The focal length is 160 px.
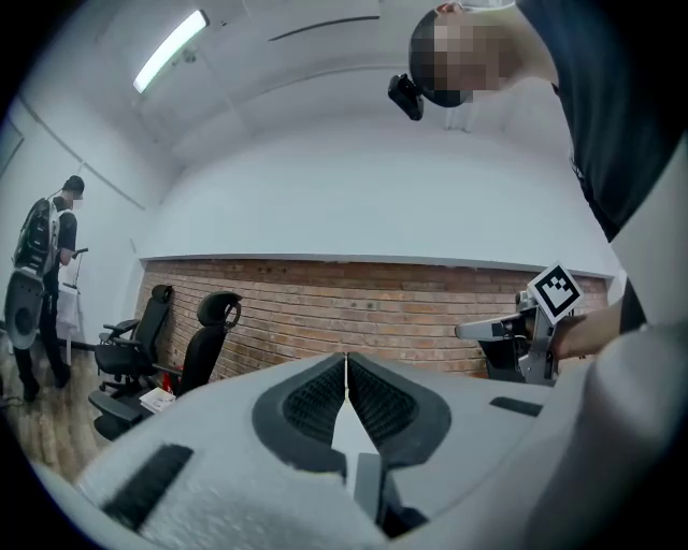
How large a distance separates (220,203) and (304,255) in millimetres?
1101

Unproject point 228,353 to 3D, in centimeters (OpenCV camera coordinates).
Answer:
(-77.1, 54.2, 89.2)

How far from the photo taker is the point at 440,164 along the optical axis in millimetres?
897

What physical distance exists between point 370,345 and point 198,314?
775mm

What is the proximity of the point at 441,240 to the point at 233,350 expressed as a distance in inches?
55.31

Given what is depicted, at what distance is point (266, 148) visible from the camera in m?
1.371

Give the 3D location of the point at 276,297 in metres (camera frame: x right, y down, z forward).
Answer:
(-0.411, 0.144, 0.961)

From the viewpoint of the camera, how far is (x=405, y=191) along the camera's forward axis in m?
0.864

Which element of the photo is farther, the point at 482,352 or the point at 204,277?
the point at 204,277

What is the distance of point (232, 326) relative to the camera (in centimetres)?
67.8

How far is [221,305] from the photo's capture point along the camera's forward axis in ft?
2.011

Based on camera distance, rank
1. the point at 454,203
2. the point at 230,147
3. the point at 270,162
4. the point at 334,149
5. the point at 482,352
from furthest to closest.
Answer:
the point at 230,147
the point at 270,162
the point at 334,149
the point at 454,203
the point at 482,352

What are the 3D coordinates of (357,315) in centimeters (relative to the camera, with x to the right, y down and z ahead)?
(7.8, 22.0, 83.9)

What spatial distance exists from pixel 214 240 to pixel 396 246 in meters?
1.305

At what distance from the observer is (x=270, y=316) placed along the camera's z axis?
926 mm

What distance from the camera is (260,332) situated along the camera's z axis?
90.2cm

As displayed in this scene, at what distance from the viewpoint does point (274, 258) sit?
3.127 ft

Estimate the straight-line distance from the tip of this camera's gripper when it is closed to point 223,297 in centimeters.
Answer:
71.4

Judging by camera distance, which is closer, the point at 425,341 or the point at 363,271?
the point at 425,341

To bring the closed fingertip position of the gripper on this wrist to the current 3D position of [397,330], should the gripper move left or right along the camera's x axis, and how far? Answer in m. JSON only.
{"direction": "right", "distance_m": 0.270}

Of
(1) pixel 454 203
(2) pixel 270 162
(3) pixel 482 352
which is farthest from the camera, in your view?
(2) pixel 270 162

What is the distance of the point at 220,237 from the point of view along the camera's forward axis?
1.047 m

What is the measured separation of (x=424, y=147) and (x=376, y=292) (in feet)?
3.823

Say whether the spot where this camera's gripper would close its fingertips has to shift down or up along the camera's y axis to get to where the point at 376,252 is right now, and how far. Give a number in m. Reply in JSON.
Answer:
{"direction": "up", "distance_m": 0.156}

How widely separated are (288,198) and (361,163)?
1.853 ft

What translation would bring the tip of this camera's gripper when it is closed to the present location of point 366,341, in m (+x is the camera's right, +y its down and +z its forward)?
(0.111, 0.291, 0.677)

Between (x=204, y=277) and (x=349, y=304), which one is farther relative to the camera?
(x=204, y=277)
